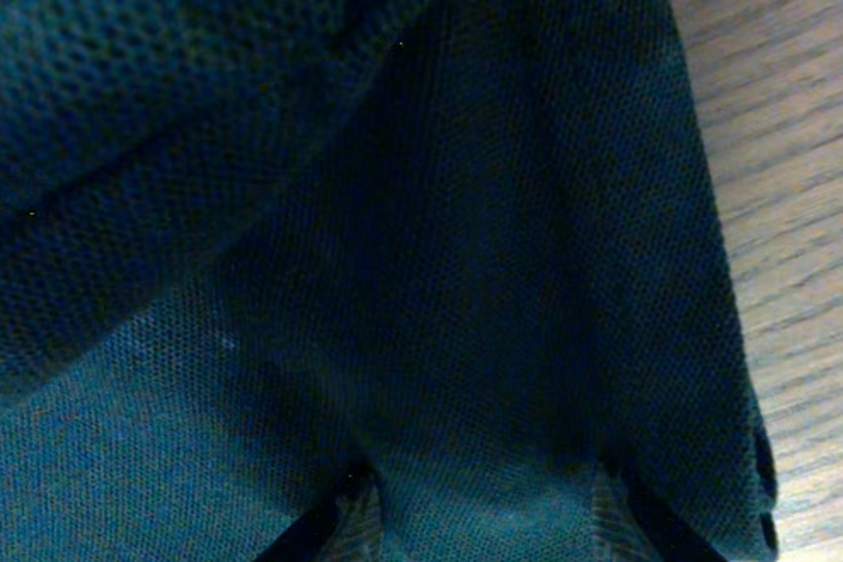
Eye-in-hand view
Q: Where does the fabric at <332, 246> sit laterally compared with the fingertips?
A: Left 21 mm
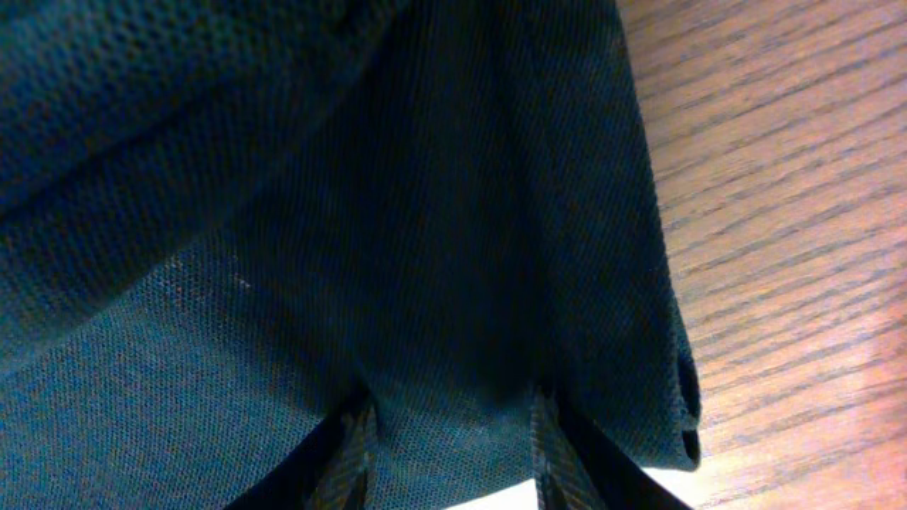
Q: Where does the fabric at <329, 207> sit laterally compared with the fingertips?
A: Left 20 mm
